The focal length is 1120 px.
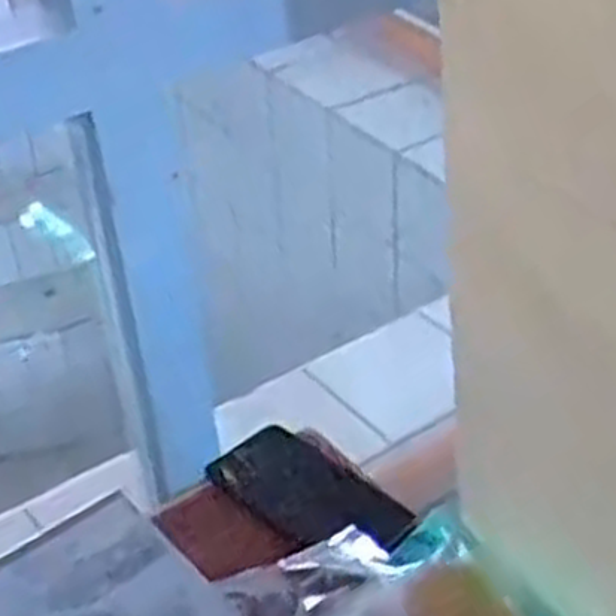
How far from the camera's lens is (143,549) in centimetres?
68.5

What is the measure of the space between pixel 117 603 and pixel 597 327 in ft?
1.06

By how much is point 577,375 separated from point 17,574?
352 millimetres

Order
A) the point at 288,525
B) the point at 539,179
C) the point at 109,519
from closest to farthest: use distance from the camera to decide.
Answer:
the point at 539,179 < the point at 109,519 < the point at 288,525

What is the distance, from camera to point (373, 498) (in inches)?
34.40

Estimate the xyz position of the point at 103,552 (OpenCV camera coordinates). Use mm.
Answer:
(-124, 149, 685)

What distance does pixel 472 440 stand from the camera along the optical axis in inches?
28.22

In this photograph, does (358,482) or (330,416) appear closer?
(358,482)

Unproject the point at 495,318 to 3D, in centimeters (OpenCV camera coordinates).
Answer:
(10.9, 0.6, 64.4)

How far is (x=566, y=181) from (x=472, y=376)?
0.18 meters

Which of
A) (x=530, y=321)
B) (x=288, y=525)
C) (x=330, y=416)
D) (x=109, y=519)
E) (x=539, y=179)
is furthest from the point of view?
(x=330, y=416)

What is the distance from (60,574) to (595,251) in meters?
0.37

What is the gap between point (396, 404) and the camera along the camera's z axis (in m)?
1.36

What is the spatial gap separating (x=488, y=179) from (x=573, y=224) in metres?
0.06

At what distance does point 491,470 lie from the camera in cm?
71.2

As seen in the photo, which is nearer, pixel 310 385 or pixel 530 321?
pixel 530 321

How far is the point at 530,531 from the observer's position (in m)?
0.70

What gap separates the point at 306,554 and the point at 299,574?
18 mm

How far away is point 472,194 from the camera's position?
0.62 m

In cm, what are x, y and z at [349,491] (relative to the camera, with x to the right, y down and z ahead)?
(3.3, 14.6, 88.0)

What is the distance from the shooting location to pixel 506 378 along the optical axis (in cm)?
66.0

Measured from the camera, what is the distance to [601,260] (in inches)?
21.50

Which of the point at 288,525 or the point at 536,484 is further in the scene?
the point at 288,525
